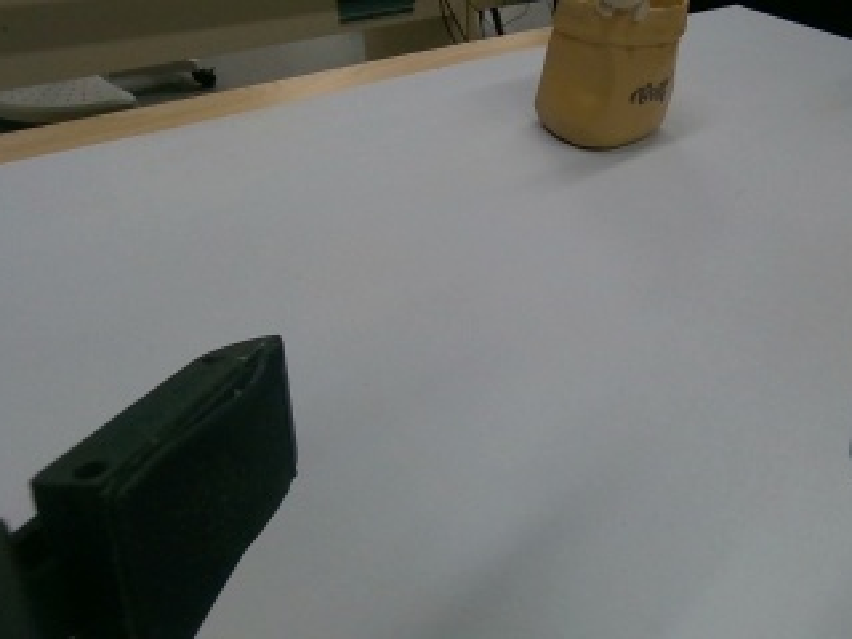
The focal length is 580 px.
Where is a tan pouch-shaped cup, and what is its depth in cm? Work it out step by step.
Location: (603, 97)
Opposite edges: (545, 54), (673, 82)
Span in the image = √((673 - 545)² + (82 - 54)²) = 131 px
Physical span ≈ 7.7 cm
Distance from the camera = focal length · physical span / span in the image = 580 · 7.7 / 131 = 34.1 cm
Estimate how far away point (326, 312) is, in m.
0.23
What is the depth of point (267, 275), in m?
0.24
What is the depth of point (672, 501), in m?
0.17
